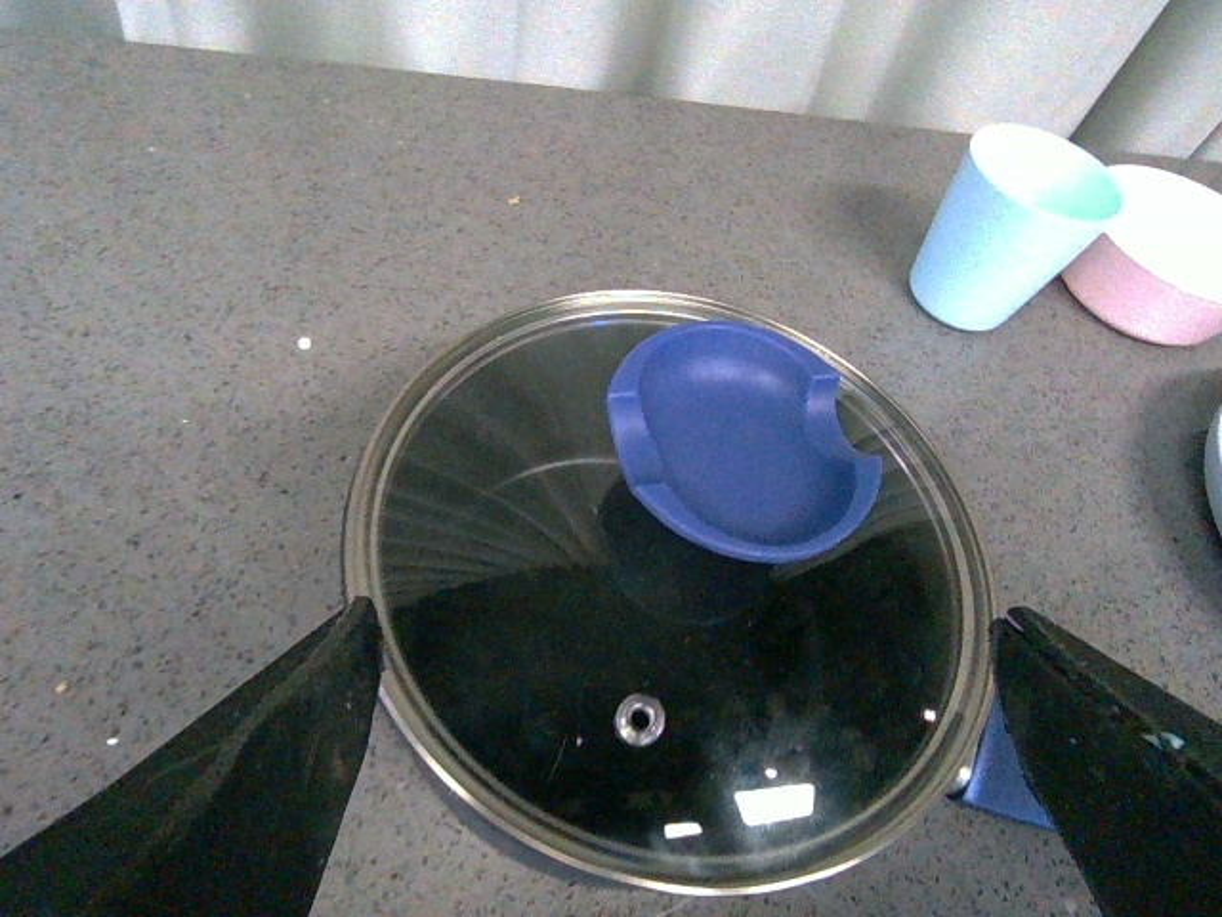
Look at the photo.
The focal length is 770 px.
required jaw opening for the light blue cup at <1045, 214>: 6.4 cm
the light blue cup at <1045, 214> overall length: 10.4 cm
